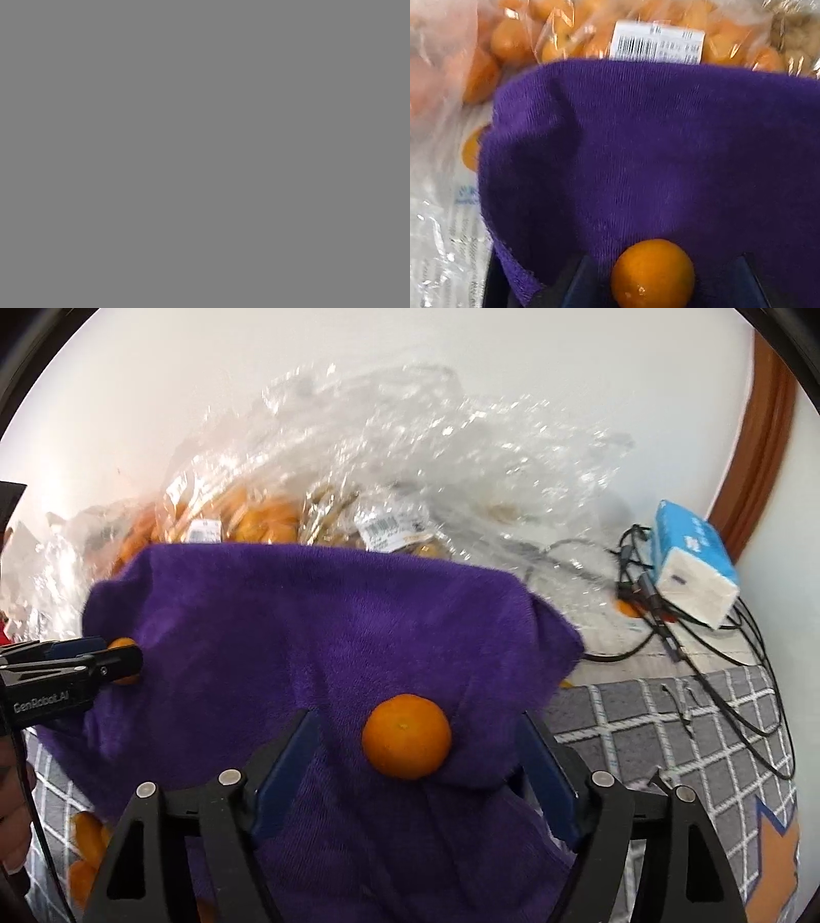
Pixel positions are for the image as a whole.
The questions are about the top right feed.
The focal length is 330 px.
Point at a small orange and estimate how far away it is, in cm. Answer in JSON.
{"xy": [652, 281], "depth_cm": 11.9}
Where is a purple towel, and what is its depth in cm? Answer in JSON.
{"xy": [750, 179], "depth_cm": 17.6}
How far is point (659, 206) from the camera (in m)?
0.164
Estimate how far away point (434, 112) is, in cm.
14.0
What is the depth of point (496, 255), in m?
0.116
